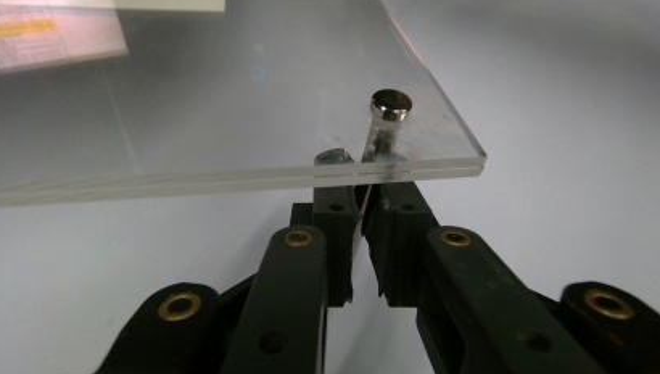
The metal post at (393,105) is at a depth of 0.085 meters.
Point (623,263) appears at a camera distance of 0.146 meters.
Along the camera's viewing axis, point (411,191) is 0.089 meters out.
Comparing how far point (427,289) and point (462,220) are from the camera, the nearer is point (427,289).
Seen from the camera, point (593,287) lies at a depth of 0.062 meters.
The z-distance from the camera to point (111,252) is 0.117 meters.
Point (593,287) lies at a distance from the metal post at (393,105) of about 0.055 meters.
